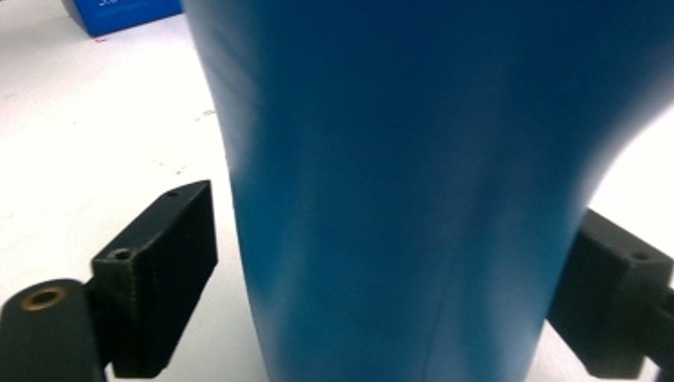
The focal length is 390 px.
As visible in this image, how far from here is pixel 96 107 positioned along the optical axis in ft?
0.871

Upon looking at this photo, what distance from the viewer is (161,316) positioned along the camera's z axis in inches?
2.76

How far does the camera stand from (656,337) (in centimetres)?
6.9

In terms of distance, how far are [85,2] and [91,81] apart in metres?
0.098

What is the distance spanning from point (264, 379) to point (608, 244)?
0.111 meters

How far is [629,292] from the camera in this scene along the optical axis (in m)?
0.071

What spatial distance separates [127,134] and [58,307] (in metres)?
0.213

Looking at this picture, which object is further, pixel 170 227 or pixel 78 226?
pixel 78 226

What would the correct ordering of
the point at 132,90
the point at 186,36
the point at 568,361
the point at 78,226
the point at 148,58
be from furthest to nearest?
the point at 186,36 → the point at 148,58 → the point at 132,90 → the point at 78,226 → the point at 568,361

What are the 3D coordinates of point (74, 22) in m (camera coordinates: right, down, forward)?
(-0.271, -0.174, 0.385)

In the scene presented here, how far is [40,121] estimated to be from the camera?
0.255m

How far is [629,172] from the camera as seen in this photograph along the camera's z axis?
0.689 ft

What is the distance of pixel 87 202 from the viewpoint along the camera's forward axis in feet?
0.649

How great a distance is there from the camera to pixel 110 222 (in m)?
0.188

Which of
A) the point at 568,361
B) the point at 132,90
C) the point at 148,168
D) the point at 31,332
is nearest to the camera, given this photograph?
the point at 31,332

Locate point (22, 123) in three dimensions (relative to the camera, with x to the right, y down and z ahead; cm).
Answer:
(-21.3, -4.6, 25.3)

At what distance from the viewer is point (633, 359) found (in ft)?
0.243

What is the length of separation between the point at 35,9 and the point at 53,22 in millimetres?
64

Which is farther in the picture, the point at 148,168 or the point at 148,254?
the point at 148,168

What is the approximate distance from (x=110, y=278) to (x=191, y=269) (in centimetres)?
2.3

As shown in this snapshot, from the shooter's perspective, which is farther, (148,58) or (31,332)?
(148,58)

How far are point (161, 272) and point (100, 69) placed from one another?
1.017ft

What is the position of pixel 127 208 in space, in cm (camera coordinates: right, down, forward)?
(-10.7, 0.9, 19.5)
